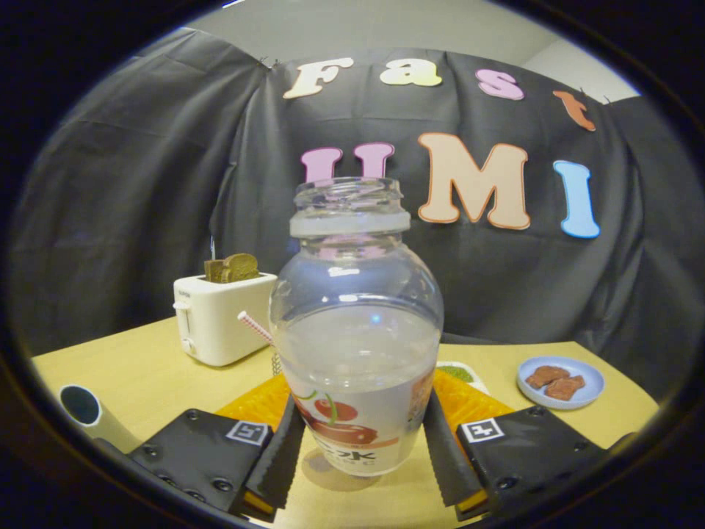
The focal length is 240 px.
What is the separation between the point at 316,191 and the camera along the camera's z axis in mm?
77

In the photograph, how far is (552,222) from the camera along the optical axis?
51.0cm

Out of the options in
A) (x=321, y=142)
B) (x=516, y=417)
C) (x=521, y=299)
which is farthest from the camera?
(x=321, y=142)

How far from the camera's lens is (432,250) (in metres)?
0.63

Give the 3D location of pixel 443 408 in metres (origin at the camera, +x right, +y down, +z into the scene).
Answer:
(0.039, 0.073, 0.084)

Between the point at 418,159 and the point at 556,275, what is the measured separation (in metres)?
0.56

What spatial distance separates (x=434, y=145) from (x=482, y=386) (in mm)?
698

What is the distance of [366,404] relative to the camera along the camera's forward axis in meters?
0.07

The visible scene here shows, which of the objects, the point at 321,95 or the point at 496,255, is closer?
the point at 496,255

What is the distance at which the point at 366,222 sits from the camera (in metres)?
0.07

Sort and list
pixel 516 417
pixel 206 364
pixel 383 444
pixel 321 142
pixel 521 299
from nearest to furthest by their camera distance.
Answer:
1. pixel 516 417
2. pixel 383 444
3. pixel 206 364
4. pixel 521 299
5. pixel 321 142

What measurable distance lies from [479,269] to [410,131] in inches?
20.50

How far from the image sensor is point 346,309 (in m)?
0.07

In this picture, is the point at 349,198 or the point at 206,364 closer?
the point at 349,198

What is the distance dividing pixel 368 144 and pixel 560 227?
653 millimetres

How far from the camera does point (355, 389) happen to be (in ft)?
0.23

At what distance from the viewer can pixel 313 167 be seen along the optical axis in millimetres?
728

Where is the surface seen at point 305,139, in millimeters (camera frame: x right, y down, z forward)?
(-173, -509, 743)

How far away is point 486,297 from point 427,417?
596 mm

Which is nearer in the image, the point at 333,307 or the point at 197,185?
the point at 333,307

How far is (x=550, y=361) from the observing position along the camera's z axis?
1.059ft

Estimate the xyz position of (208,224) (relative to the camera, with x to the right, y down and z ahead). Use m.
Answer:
(-0.581, -0.189, 0.840)

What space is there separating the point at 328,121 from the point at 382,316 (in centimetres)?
88.4
